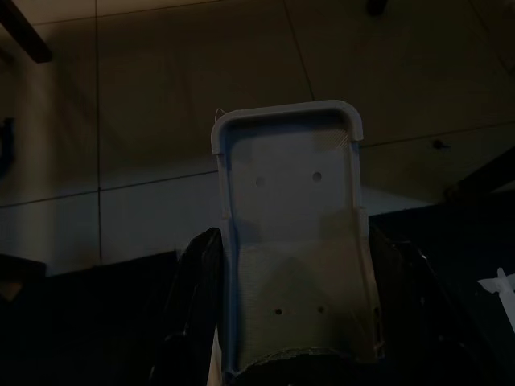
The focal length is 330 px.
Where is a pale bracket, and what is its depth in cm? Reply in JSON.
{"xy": [294, 241], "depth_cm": 10.8}
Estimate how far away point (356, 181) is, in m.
0.106
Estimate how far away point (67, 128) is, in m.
0.845
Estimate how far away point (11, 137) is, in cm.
83.5
